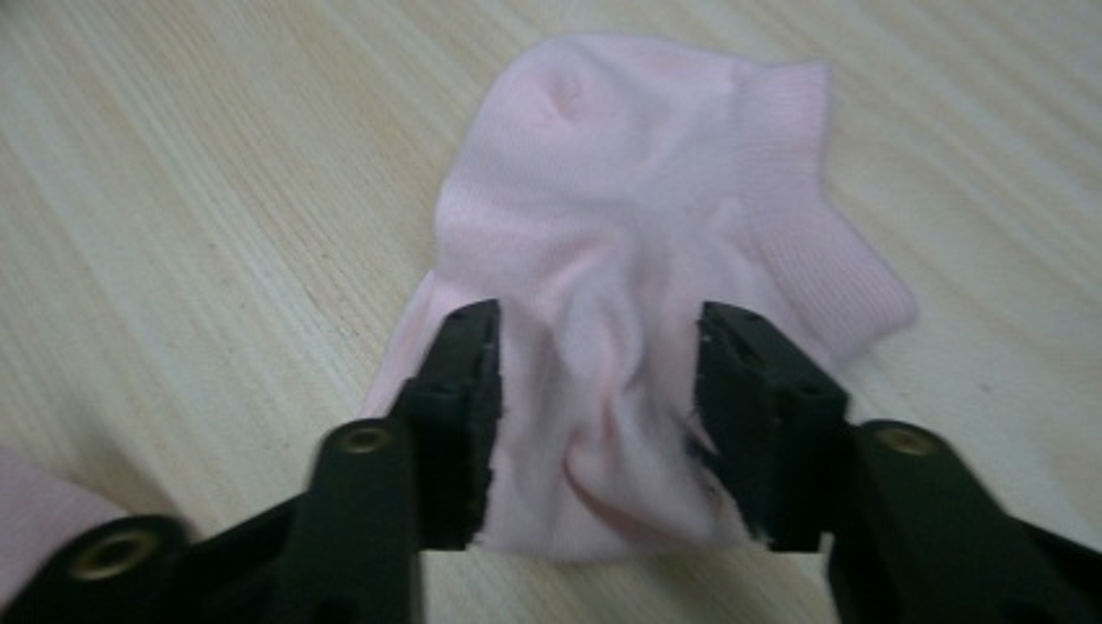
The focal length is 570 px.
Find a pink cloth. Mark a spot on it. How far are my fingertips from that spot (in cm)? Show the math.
Where the fingertips would meet: at (594, 344), depth ~ 11.2 cm
Pink cloth: at (632, 204), depth ~ 10.4 cm
Forward = object depth - fingertip depth = 10.4 - 11.2 = -0.8 cm
Right of the fingertips ~ 0.6 cm
Down from the fingertips ~ -2.6 cm
Distance = sqrt(forward**2 + right**2 + down**2) = sqrt((-0.8)**2 + 0.6**2 + (-2.6)**2) = 2.8 cm
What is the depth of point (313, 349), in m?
0.125
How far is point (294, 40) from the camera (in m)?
0.141
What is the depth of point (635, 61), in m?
0.131
